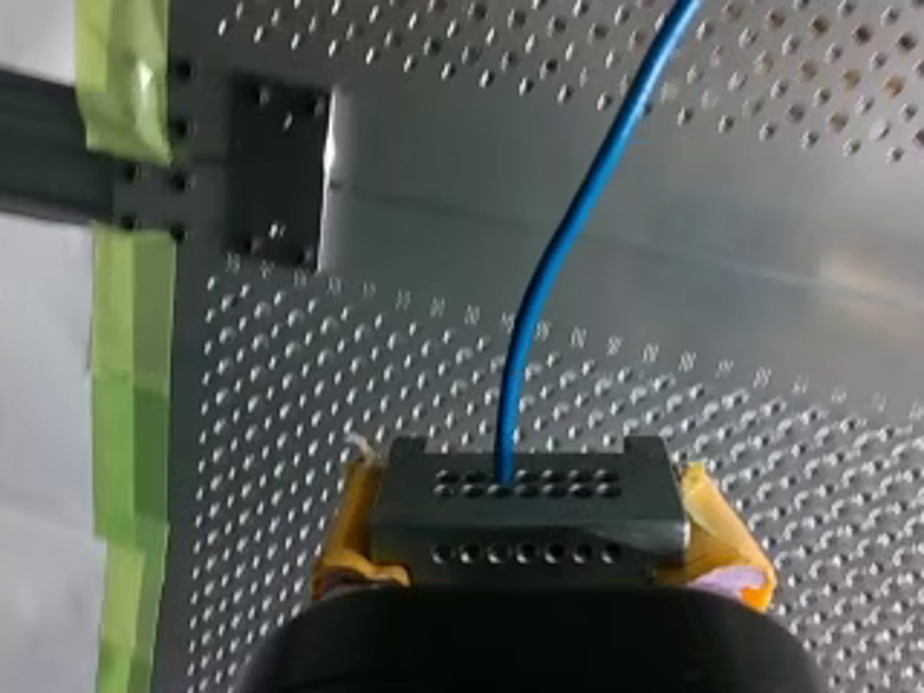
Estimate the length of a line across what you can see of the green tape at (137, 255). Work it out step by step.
Physical size: about 4.9 cm
Opposite edges: (94, 460), (167, 462)
Size in the image = sqrt((167 - 94)^2 + (462 - 460)^2) = 73 px
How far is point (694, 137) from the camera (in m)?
0.43
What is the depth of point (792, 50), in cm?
41.0
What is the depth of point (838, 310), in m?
0.45
